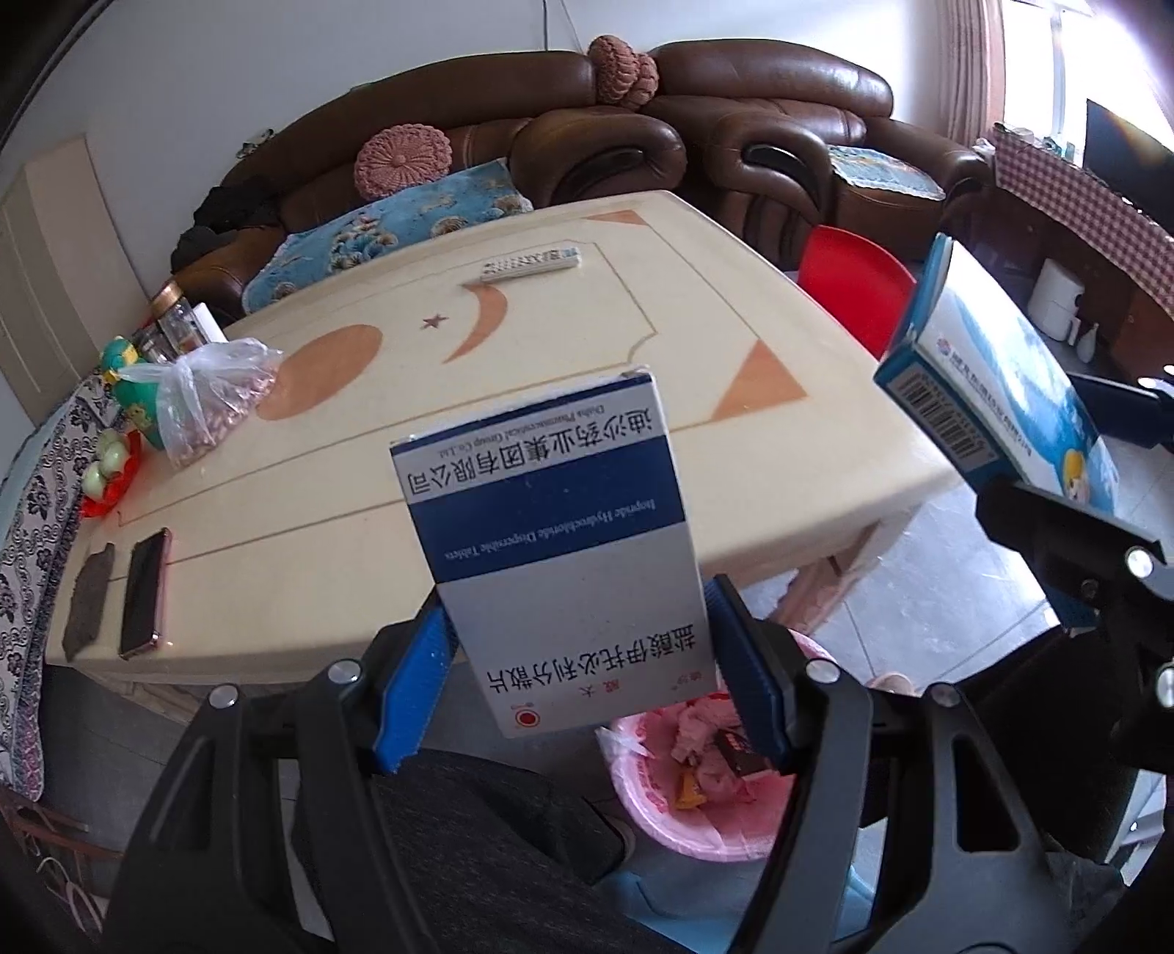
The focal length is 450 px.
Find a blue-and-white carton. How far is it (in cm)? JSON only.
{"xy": [548, 511], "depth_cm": 9.7}
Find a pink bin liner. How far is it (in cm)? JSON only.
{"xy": [739, 829], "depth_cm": 36.3}
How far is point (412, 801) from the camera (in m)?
0.205
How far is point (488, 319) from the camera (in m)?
0.526
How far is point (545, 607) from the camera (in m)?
0.100
